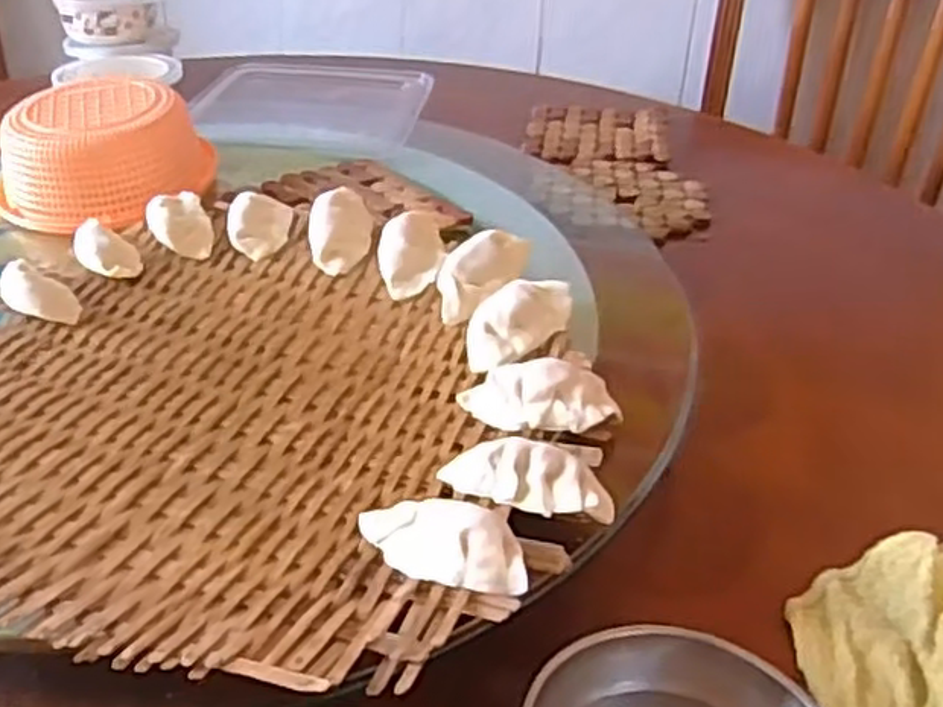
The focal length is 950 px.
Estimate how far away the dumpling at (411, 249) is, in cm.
59.1
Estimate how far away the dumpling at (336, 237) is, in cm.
61.6
